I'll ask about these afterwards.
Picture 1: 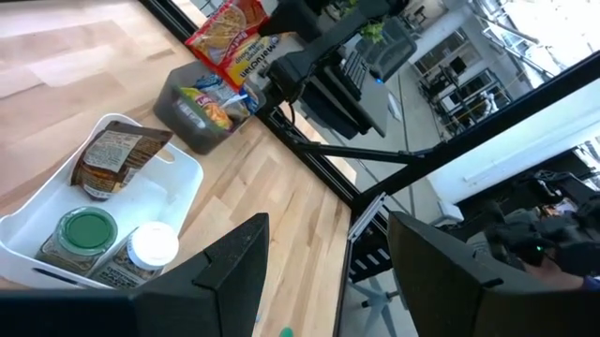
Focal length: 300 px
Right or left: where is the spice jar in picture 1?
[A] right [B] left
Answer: B
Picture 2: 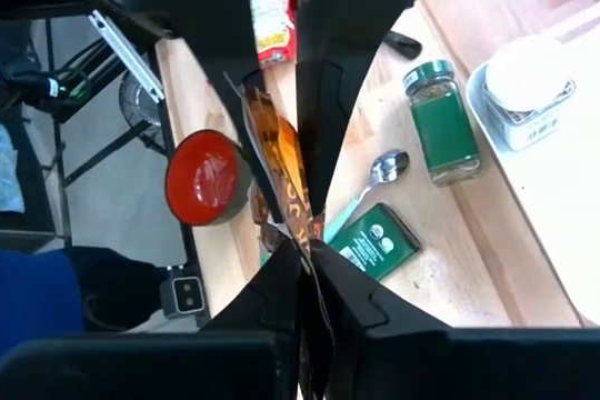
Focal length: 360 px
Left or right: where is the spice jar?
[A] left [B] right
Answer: B
